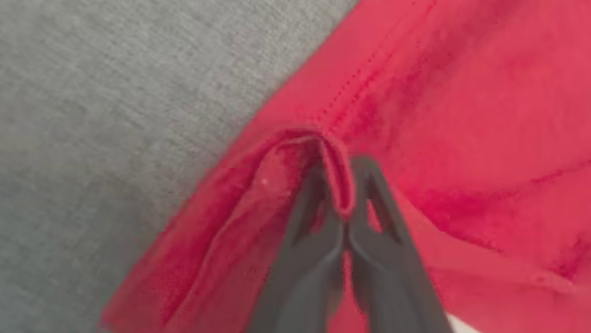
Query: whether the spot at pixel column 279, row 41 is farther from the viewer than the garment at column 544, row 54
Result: No.
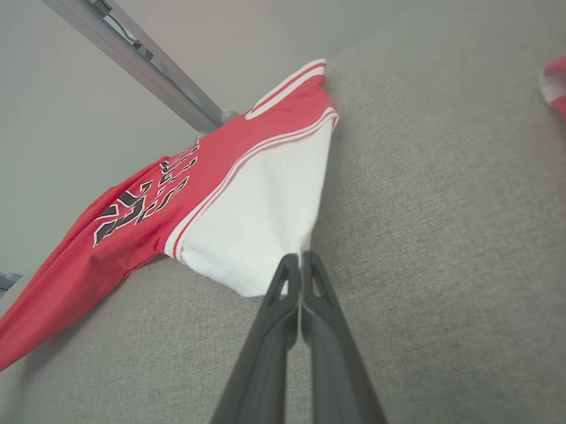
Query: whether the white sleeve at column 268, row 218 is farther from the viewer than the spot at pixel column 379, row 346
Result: Yes.
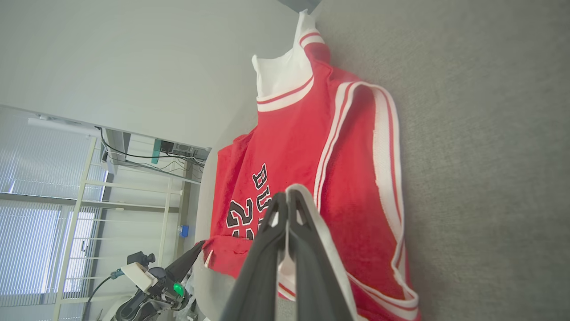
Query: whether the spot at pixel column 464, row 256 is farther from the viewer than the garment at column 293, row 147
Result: No.
